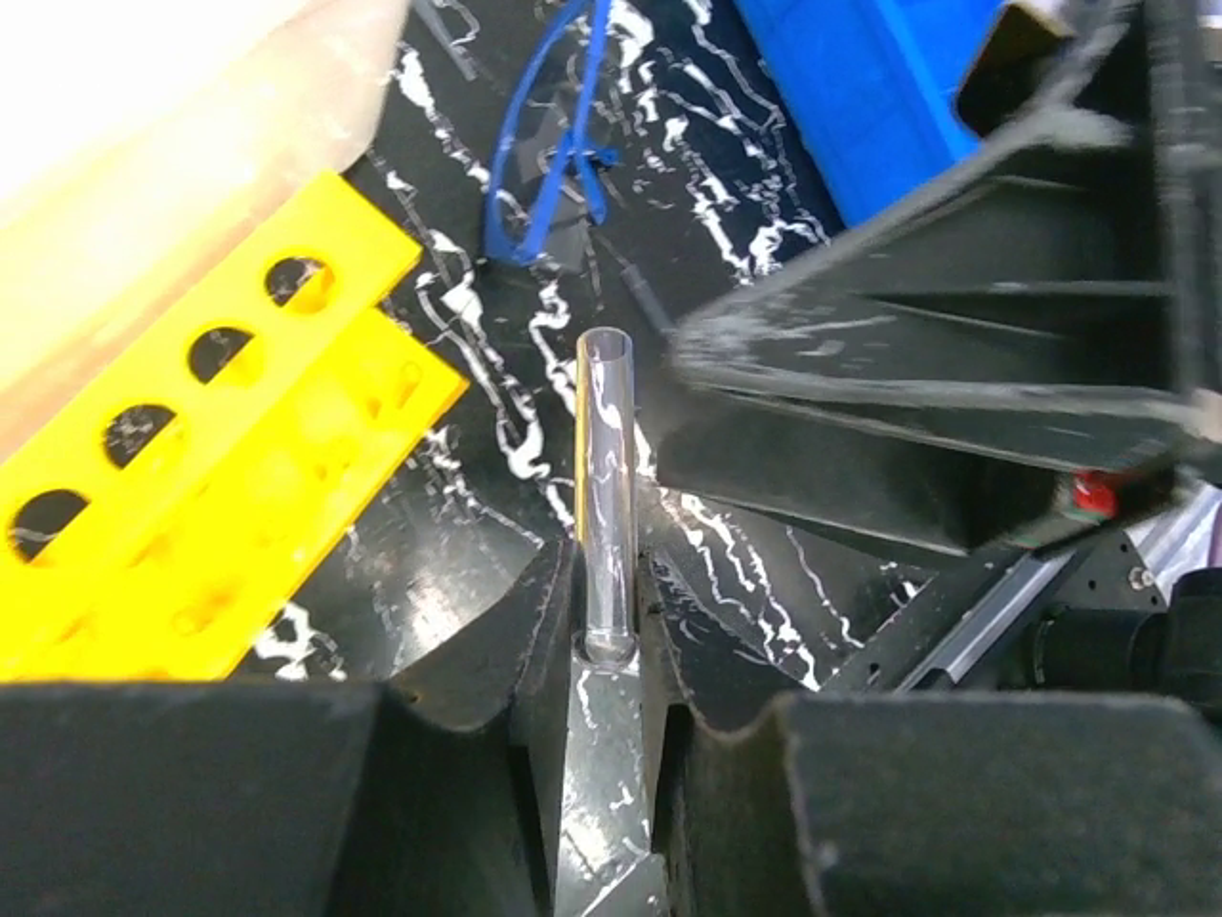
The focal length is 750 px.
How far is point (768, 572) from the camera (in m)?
0.38
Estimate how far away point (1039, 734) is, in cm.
3.3
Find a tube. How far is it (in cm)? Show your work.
Location: (604, 459)
Endpoints: (575, 495), (634, 495)
Span in pixels = 634 - 575 = 59 px
Physical span: about 1.2 cm
Distance = focal length * physical span / span in pixels = 750 * 1.2 / 59 = 15.3 cm
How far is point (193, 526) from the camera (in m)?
0.27
